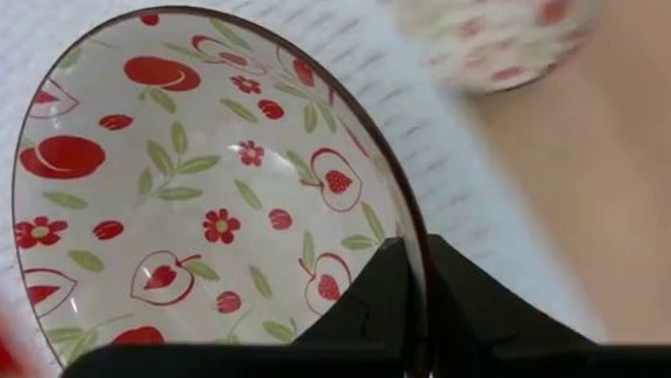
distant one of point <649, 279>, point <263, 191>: Point <649, 279>
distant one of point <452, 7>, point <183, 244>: Point <452, 7>
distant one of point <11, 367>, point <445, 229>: Point <11, 367>
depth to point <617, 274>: 30 cm
